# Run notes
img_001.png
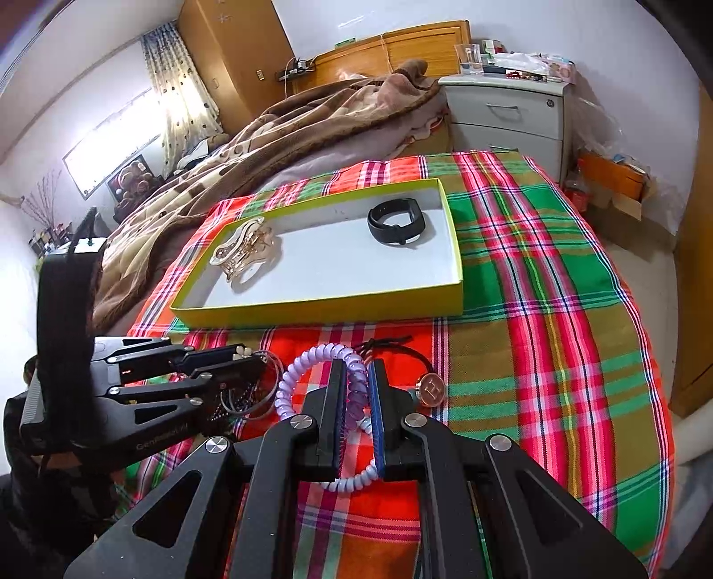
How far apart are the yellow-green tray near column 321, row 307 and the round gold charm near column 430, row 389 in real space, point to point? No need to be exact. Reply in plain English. The distance is about 4 in.
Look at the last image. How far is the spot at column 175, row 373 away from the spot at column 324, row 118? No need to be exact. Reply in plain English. It comes to 44 in.
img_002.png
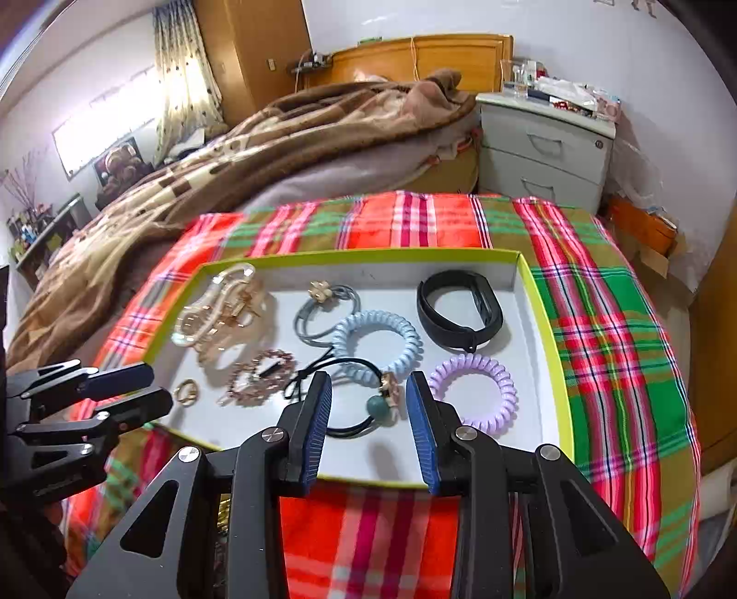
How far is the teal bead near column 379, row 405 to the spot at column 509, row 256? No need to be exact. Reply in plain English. About 5 in, straight-line.
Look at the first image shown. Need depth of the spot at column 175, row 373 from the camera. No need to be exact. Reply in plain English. About 9 in.
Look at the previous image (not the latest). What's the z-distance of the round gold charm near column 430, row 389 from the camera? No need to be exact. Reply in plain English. That's 6 in.
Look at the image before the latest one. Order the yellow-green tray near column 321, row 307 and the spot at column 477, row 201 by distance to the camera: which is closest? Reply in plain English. The yellow-green tray near column 321, row 307 sits closer.
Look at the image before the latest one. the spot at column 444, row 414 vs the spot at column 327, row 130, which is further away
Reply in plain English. The spot at column 327, row 130 sits farther back.
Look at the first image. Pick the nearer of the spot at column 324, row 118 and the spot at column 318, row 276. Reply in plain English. Going with the spot at column 318, row 276.
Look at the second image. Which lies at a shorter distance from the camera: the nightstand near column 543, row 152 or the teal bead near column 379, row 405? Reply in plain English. Looks like the teal bead.
